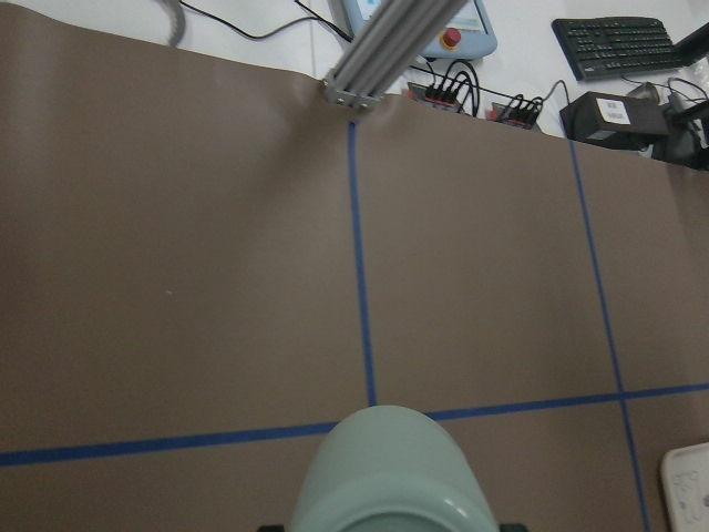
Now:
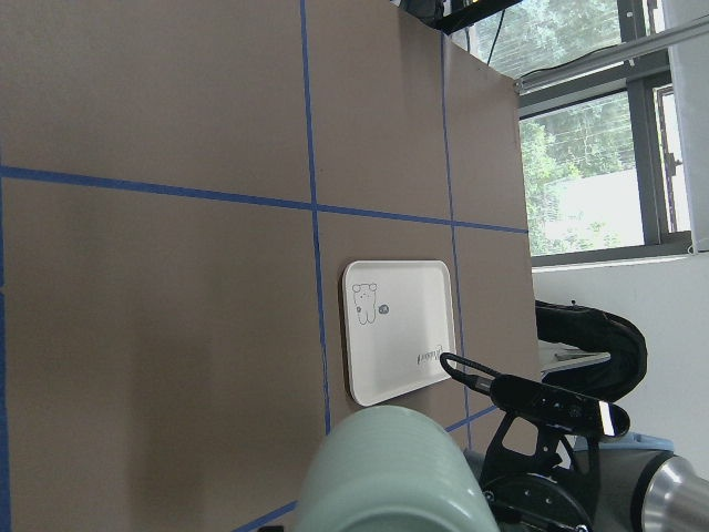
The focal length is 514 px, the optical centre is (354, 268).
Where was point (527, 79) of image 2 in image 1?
out of view
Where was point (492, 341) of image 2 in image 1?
out of view
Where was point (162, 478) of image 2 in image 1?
out of view
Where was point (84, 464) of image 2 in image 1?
out of view
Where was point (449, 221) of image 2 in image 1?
out of view
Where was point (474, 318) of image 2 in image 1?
out of view
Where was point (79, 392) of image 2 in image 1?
out of view
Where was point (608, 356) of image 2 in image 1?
out of view
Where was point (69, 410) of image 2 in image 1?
out of view
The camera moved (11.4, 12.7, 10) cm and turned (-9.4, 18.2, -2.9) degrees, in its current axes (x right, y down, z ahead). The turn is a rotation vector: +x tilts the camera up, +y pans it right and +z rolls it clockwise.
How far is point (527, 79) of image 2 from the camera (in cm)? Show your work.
Same point in image 1: out of view, so can't triangulate
Depth ≈ 137.6 cm
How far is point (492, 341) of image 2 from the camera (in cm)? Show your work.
Same point in image 1: out of view, so can't triangulate
Depth ≈ 115.0 cm
